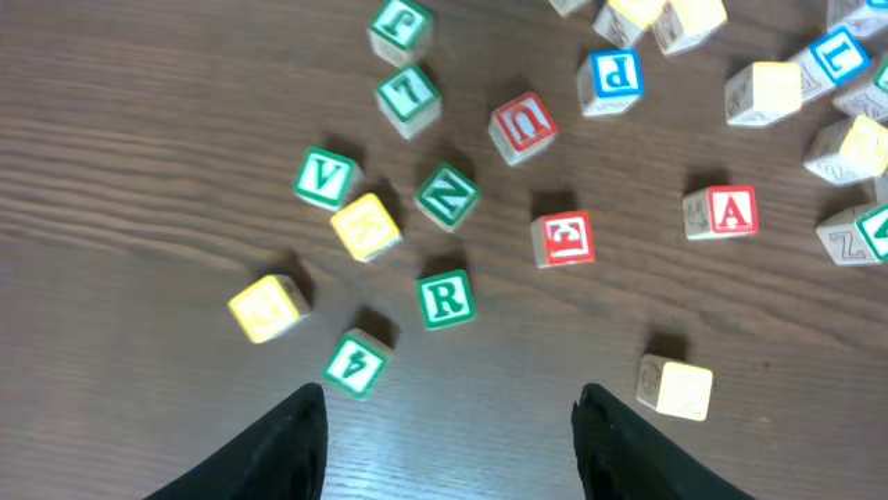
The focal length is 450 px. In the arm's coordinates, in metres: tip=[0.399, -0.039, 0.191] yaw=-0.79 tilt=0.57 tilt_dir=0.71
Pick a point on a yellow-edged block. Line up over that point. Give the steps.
Yellow-edged block: pixel (365, 227)
Going straight down, the gripper lands at: (431, 336)
Offset right in the picture ~ -0.041 m
Offset up in the picture ~ 0.066 m
Picture right, in the arm's axes = (cos(yaw), sin(yaw)) = (cos(-0.79), sin(-0.79)) = (0.704, -0.710)
Picture up, in the arm's axes = (-sin(yaw), cos(yaw)) = (0.710, 0.704)
Move = offset right * picture right + offset up * picture up = -0.041 * (0.704, -0.710) + 0.066 * (0.710, 0.704) = (0.018, 0.076) m
New position = tip + move = (0.399, -0.039) + (0.018, 0.076) = (0.417, 0.037) m
Distance to move = sqrt(0.018**2 + 0.076**2) = 0.078 m
Lined up before the move (within 0.02 m)? 0.078 >= 0.02, so no
